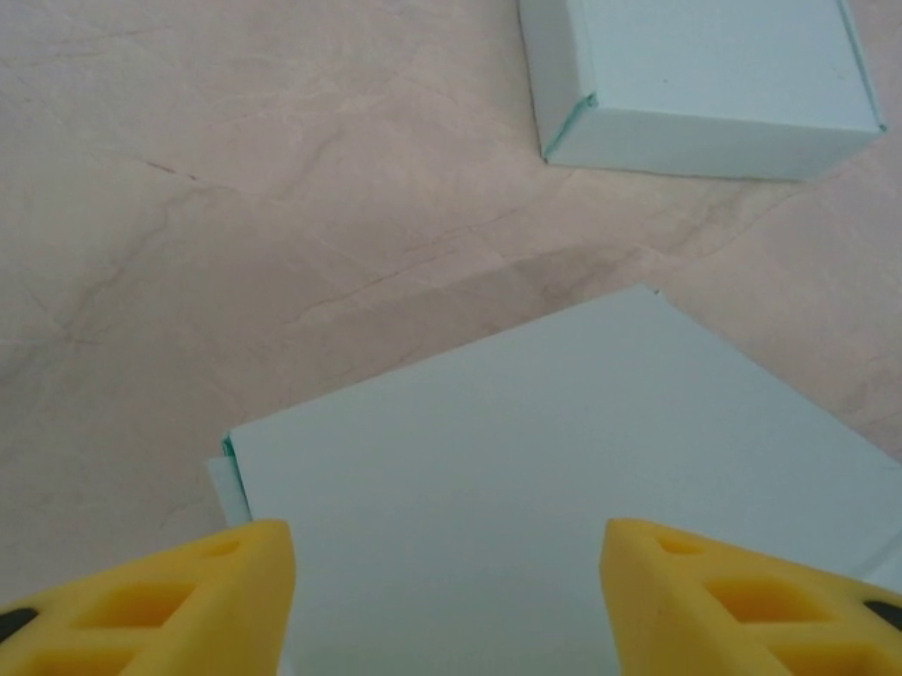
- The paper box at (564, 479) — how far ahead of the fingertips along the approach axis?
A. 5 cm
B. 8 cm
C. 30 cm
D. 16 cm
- A
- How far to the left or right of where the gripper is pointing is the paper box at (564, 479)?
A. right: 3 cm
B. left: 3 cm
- A
